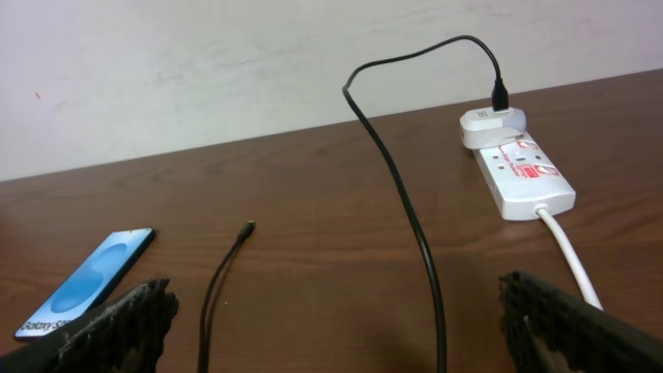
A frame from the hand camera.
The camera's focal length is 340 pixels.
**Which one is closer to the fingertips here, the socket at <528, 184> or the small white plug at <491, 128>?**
socket

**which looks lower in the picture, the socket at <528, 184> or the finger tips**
the finger tips

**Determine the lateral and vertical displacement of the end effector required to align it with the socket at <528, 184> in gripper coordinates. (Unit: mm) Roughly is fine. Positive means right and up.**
(191, -62)

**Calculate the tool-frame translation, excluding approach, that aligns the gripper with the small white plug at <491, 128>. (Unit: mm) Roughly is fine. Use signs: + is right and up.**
(183, -29)

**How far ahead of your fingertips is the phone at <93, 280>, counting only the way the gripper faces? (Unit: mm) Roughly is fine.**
228

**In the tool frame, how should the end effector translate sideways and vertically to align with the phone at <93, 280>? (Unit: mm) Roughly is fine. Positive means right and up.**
(-270, -187)

